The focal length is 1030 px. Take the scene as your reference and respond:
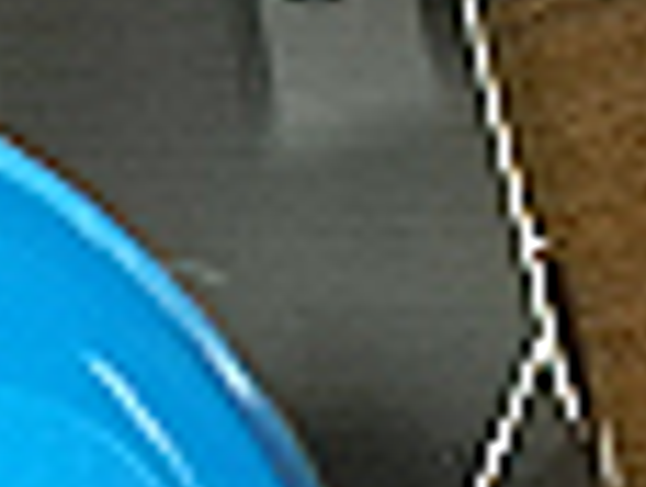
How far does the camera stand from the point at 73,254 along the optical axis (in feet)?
0.423

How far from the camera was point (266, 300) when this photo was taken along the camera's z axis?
1.438ft

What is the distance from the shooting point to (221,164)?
0.451m

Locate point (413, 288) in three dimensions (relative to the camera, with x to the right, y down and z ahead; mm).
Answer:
(35, 19, 428)

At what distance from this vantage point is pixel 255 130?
0.451 meters

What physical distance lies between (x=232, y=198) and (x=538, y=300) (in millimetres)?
133

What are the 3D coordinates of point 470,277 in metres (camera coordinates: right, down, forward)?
(0.057, 0.014, 0.423)

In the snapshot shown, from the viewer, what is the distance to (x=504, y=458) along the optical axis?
1.370 feet

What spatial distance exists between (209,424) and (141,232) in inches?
12.87

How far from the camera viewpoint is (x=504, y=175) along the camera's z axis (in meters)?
0.431

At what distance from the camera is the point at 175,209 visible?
45.1cm

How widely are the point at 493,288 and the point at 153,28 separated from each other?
0.192 metres

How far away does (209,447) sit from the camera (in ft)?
0.457

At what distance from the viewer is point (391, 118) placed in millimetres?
442

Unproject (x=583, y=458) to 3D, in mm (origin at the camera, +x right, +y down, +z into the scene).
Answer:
(106, 90, 442)
